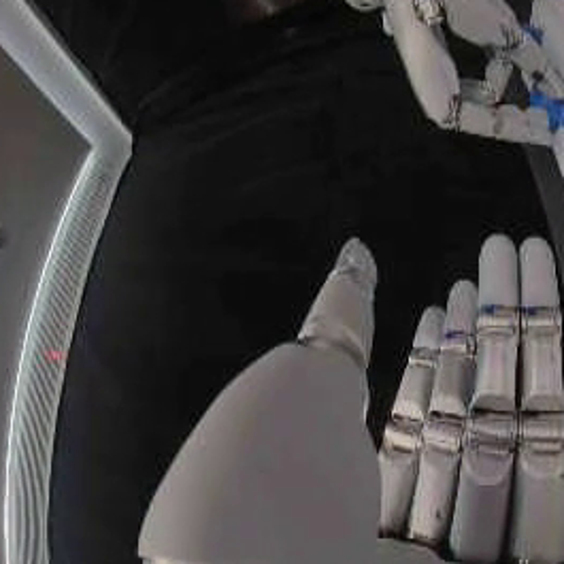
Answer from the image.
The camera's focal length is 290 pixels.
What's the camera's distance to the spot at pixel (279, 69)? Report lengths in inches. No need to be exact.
52 inches.
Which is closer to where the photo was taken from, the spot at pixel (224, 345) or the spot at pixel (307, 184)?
The spot at pixel (224, 345).
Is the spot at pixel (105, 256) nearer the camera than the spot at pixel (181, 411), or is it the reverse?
The spot at pixel (181, 411).
